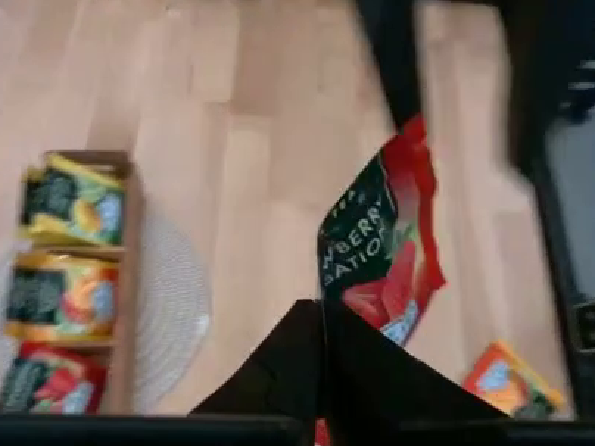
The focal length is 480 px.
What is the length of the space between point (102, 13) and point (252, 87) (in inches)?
7.96

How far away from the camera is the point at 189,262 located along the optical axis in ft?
1.425

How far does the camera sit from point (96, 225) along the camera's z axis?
0.376 m

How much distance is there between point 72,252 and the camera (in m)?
0.371

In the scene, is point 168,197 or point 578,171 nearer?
point 168,197

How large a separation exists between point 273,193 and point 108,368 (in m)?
0.226

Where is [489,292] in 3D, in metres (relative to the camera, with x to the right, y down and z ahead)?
(0.186, 0.068, 0.474)

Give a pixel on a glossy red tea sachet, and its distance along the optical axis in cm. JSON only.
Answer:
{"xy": [383, 250], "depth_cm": 11.2}

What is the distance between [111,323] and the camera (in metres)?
0.372

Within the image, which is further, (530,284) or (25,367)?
(530,284)

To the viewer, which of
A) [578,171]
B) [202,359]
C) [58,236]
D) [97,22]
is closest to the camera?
[58,236]

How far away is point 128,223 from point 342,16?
15.11 inches

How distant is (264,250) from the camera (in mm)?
456

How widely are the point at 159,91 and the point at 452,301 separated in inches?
14.69

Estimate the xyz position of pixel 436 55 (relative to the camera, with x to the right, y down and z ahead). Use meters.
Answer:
(0.167, -0.203, 0.598)

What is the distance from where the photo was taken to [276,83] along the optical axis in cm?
54.3

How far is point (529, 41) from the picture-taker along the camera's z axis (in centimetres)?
11.1

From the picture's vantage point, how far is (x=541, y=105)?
10.5 centimetres
